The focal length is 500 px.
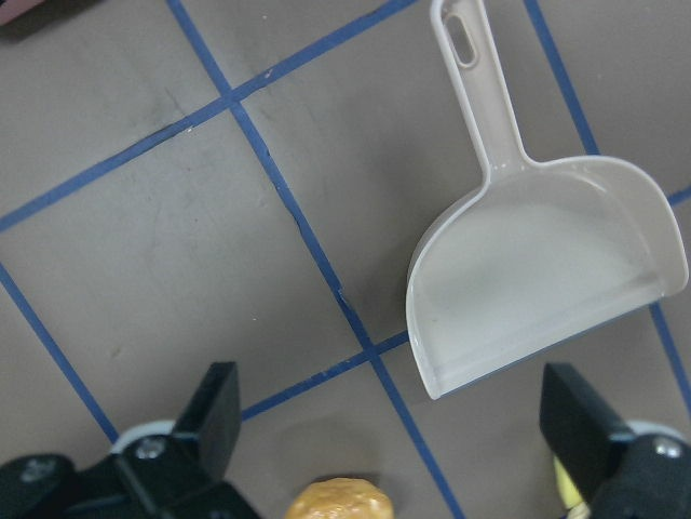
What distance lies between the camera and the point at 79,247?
0.40m

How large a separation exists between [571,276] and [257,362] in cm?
27.3

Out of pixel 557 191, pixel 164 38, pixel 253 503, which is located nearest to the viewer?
pixel 164 38

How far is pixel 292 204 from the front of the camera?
0.40 m

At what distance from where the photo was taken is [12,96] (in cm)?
38.5

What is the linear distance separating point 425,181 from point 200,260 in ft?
0.64

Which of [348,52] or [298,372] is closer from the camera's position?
[348,52]

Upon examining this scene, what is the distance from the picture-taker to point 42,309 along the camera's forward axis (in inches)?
15.92

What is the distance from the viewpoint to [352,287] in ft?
1.36

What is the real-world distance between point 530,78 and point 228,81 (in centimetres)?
23.9

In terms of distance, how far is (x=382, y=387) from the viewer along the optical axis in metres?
0.43

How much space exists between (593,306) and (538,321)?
0.05 m

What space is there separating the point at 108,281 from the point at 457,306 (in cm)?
28.7

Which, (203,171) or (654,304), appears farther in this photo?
(654,304)

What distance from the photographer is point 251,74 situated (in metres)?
0.39

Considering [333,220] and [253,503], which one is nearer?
[333,220]

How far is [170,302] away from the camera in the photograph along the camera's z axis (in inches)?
16.10

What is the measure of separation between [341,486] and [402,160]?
284 millimetres

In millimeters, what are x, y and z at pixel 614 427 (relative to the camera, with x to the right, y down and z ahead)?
(57, 36, 107)

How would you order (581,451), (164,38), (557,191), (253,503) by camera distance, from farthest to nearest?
(253,503)
(557,191)
(164,38)
(581,451)

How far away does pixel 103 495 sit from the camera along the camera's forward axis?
0.299 feet

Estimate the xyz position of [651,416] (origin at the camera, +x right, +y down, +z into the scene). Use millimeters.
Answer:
(270, 142, 446)

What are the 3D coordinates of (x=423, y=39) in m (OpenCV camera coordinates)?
(0.057, -0.170, 0.388)
